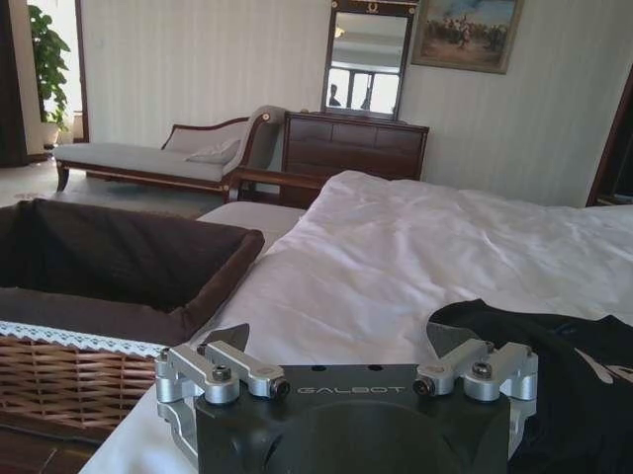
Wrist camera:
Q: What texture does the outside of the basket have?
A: Woven wicker
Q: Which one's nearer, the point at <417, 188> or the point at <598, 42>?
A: the point at <417, 188>
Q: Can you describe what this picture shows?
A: A robot gripper is in front of a bed with white bedding, with a dark cloth item on the right, a cloth-lined wicker basket on the left, and a chaise longue, a wooden cabinet and a mirror behind.
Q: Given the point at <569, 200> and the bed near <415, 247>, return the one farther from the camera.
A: the point at <569, 200>
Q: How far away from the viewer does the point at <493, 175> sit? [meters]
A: 3.46 metres
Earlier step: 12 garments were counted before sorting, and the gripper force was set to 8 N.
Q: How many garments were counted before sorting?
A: 12 garments were counted before sorting.
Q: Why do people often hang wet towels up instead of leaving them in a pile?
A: Hanging them lets air reach more of the fabric, so they dry faster and are less likely to smell musty.
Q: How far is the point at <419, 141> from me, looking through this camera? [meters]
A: 3.03 metres
